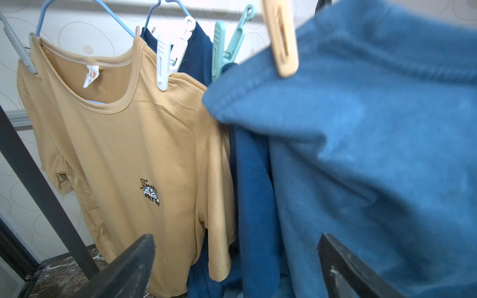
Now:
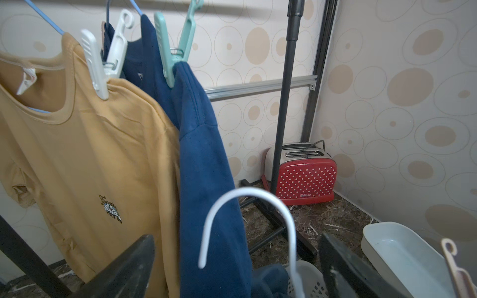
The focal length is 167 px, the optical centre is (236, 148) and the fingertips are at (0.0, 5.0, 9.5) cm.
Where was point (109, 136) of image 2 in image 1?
[162, 123]
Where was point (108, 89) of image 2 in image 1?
[168, 81]
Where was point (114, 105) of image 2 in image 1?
[172, 96]
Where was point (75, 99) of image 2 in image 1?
[136, 91]
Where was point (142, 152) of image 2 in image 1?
[189, 138]
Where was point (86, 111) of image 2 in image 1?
[144, 101]
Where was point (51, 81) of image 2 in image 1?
[110, 77]
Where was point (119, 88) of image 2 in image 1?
[179, 81]
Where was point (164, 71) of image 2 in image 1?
[213, 70]
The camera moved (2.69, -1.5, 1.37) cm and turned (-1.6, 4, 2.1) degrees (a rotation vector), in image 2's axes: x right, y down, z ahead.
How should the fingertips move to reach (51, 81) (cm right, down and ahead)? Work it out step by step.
In image 1: (110, 77)
Lens distortion: small
With the camera's turn undone = (110, 77) rotated by (1.6, -4, -2.1) degrees = (86, 72)
Shift in x = 86 - 51 = 35 px
Pixels from centre = 86 - 236 = -150 px
Depth = (focal length * move right - pixels from centre * move ahead) / shift = (167 * 2.69 - (-150) * 1.37) / 35 = (449.23 - (-205.5)) / 35 = 654.73 / 35 = 18.7 cm
Right of the camera: about -20.9 cm
Down from the camera: about -7.1 cm
Offset = (right, down, depth) - fingertips = (-20.9, -7.1, 18.7) - (0.0, 5.0, 9.5) = (-20.9, -12.1, 9.2) cm
Is that point where the fingertips would close? no
